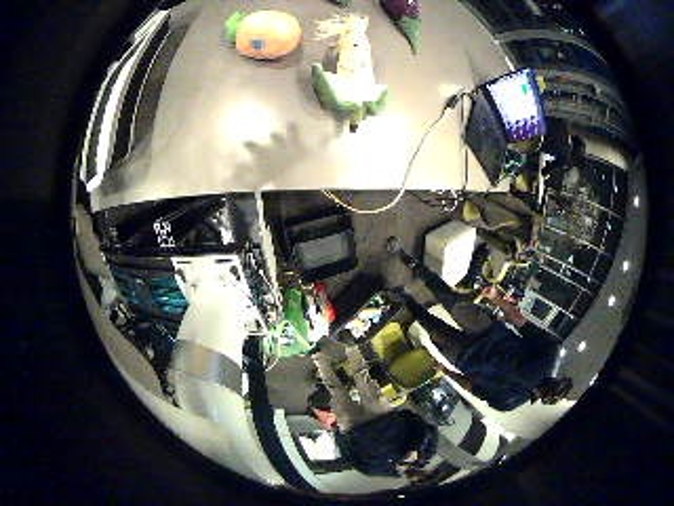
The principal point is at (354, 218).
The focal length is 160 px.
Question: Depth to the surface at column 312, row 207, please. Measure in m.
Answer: Approximately 0.967m

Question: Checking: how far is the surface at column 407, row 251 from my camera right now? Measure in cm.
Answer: Approximately 139.0cm

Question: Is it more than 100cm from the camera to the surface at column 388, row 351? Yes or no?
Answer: Yes

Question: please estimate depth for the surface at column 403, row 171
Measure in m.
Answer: Approximately 0.346m

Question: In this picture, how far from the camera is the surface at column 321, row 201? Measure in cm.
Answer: Approximately 97.7cm

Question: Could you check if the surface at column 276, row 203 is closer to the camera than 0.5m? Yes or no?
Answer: No

